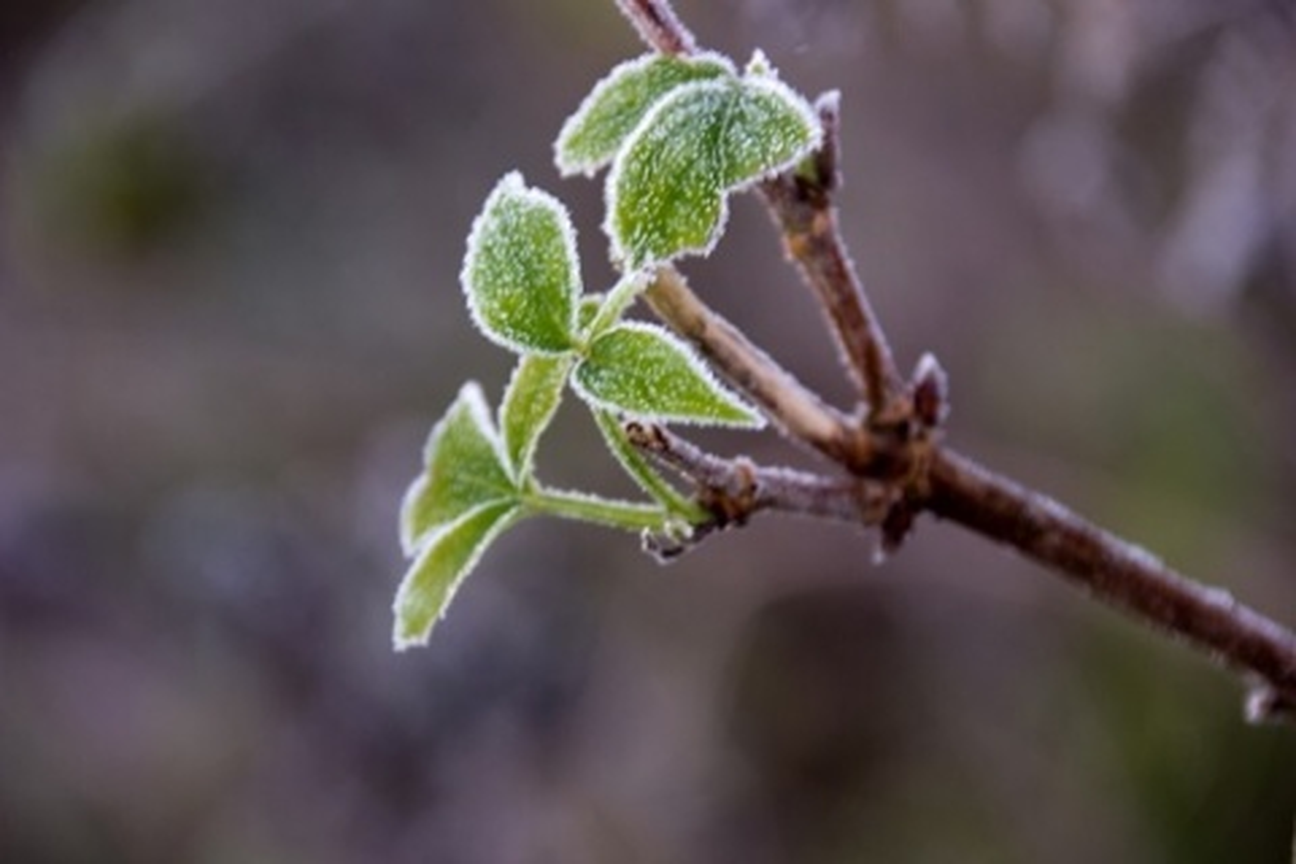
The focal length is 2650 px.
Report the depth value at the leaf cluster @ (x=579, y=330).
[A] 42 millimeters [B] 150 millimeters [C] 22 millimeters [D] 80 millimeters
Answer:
[B] 150 millimeters
